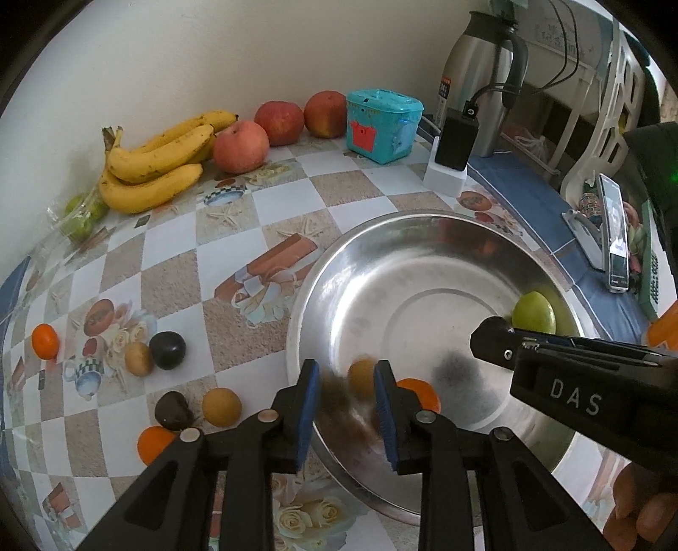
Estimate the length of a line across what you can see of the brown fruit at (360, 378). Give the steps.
Real size ≈ 3.0 cm
Endpoints: (358, 400), (363, 356)
Size in the image = √((363 − 358)² + (400 − 356)²) = 44 px
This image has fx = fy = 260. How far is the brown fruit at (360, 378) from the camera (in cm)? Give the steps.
Distance = focal length × real size ÷ size in the image = 260 × 3.0 ÷ 44 = 17.7 cm
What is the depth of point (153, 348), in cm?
14.9
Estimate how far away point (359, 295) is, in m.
0.197
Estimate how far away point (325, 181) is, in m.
0.276
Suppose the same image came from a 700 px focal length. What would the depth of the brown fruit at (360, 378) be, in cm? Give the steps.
Distance = focal length × real size ÷ size in the image = 700 × 3.0 ÷ 44 = 47.7 cm
